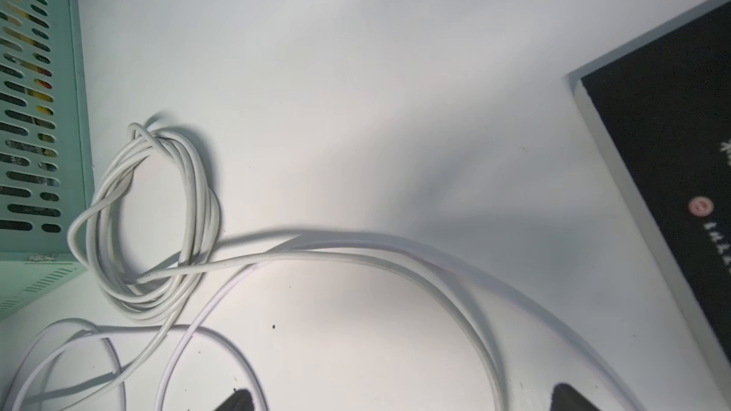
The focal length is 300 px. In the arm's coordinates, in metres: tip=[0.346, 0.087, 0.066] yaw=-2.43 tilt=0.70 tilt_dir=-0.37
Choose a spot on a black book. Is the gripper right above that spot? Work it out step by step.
Black book: at (703, 109)
Where the gripper would land: (439, 355)
Offset right in the image: about 0.104 m
Offset up in the image: about 0.093 m
Image right, in the arm's axes = (cos(yaw), sin(yaw)) = (cos(-2.43), sin(-2.43)) = (-0.757, -0.653)
Image up, in the arm's axes = (-sin(yaw), cos(yaw)) = (0.653, -0.757)
Move = offset right * image right + offset up * image up = 0.104 * (-0.757, -0.653) + 0.093 * (0.653, -0.757) = (-0.018, -0.138) m
Target = tip + move = (0.346, 0.087) + (-0.018, -0.138) = (0.328, -0.051) m
Distance to move = sqrt((-0.018)^2 + (-0.138)^2) = 0.139 m
Lined up (within 0.02 m)? 0.139 >= 0.02, so no
